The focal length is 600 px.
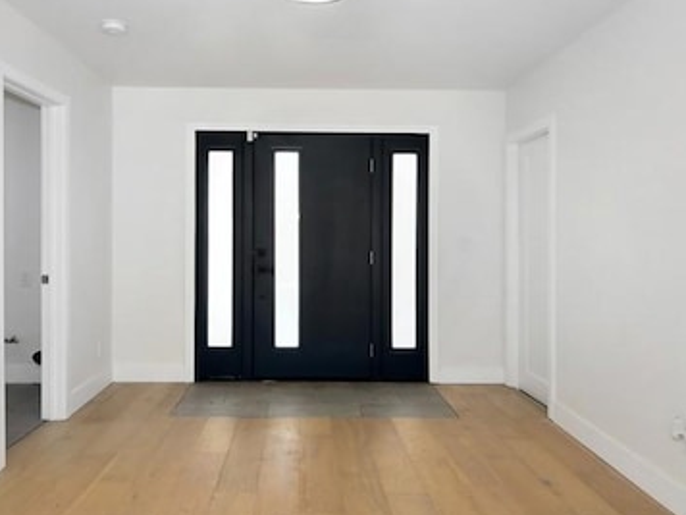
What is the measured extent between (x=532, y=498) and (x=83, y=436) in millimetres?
2555

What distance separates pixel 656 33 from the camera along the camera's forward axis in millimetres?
2851

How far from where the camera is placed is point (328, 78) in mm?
4575

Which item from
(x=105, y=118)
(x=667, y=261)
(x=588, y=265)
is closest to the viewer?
(x=667, y=261)

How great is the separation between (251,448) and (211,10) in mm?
2437

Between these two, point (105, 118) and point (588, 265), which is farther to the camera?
point (105, 118)

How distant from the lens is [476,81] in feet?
15.6

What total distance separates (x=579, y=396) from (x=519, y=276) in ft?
4.55

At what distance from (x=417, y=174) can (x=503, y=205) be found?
29.8 inches

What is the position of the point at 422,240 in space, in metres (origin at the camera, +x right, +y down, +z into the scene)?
(0.67, -0.15, 5.11)

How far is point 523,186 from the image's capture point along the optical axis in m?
4.88

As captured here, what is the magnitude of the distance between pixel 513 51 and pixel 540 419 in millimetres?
2448

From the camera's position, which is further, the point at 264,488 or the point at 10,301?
the point at 10,301

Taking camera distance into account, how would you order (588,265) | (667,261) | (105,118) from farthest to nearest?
1. (105,118)
2. (588,265)
3. (667,261)

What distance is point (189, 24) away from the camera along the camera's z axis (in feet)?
10.9

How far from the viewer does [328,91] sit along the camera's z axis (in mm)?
4954

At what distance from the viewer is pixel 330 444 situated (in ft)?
11.7

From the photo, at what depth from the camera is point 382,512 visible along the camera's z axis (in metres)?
2.72

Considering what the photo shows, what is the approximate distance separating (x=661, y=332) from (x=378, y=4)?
2111 mm

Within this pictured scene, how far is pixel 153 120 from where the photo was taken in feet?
16.0

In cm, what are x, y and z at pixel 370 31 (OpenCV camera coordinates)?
(16, -134, 351)

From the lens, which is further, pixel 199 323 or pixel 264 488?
pixel 199 323

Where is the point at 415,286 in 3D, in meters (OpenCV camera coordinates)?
(0.61, 0.24, 5.16)
